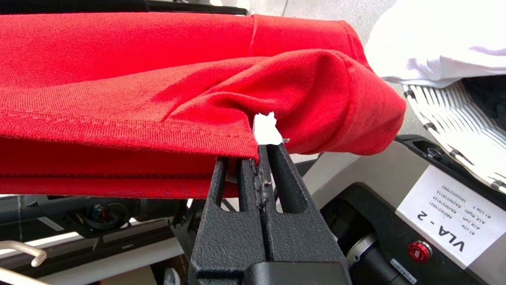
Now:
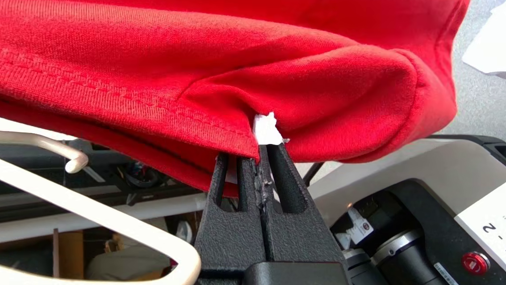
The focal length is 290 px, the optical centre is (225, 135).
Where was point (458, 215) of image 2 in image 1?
[397, 209]
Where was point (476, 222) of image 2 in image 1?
[411, 212]
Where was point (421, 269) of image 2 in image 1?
[384, 270]
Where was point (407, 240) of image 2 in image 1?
[368, 244]
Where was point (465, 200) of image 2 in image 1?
[399, 194]
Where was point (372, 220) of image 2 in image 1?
[335, 230]
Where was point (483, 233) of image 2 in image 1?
[419, 221]
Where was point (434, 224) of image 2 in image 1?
[381, 222]
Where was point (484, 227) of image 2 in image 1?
[419, 216]
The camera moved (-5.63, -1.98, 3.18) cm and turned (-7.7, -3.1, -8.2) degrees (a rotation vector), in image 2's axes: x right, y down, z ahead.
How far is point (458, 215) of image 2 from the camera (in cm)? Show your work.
Same point in image 1: (397, 209)
Lens distortion: small
With the camera's turn undone = (397, 209) rotated by (7.7, 3.1, 8.2) degrees = (403, 195)
Parallax in x = 403 - 458 = -55 px
Pixels from centre = 403 - 225 = 178 px
Depth = (focal length × move right - pixels from centre × move ahead) / parallax = (290 × (-5.63) - 178 × 3.18) / (-55) = (-1632.7 - 566.04) / (-55) = -2198.74 / (-55) = 40.0 cm
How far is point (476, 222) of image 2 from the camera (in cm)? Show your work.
Same point in image 1: (411, 212)
Lens distortion: small
With the camera's turn undone = (411, 212) rotated by (7.7, 3.1, 8.2) degrees = (417, 200)
Parallax in x = 417 - 476 = -59 px
Pixels from centre = 417 - 225 = 192 px
Depth = (focal length × move right - pixels from centre × move ahead) / parallax = (290 × (-5.63) - 192 × 3.18) / (-59) = (-1632.7 - 610.56) / (-59) = -2243.26 / (-59) = 38.0 cm
